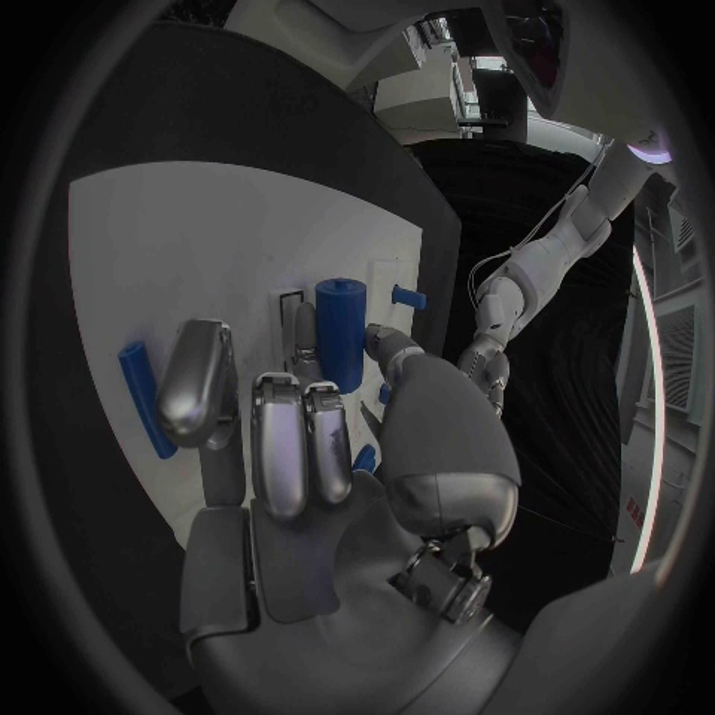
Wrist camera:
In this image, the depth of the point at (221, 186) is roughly 0.084 m.
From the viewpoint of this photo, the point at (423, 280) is 0.365 m away.
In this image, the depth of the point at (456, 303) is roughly 1.122 m.
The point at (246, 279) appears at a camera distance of 0.112 m.
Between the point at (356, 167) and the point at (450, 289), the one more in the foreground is the point at (356, 167).
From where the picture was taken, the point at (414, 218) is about 0.283 m away.
